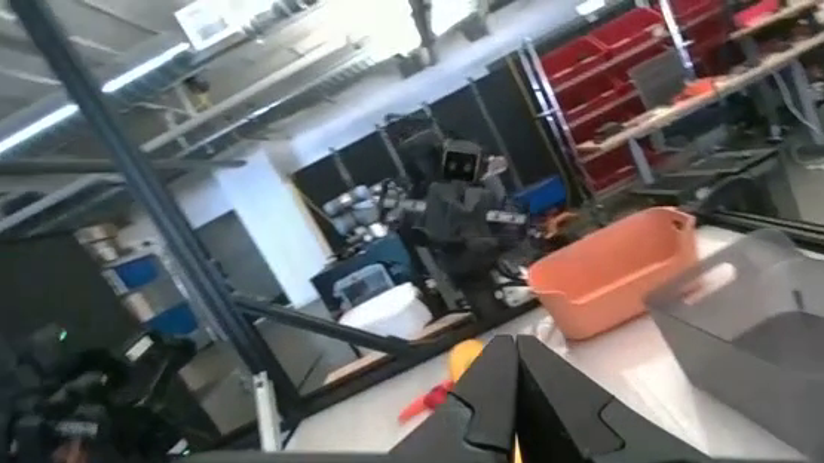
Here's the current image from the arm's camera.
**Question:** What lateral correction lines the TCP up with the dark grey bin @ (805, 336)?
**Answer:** Right 0.268 m

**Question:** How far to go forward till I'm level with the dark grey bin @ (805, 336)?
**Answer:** About 0.260 m

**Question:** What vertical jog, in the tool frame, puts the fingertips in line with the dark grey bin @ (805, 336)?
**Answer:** Down 0.137 m

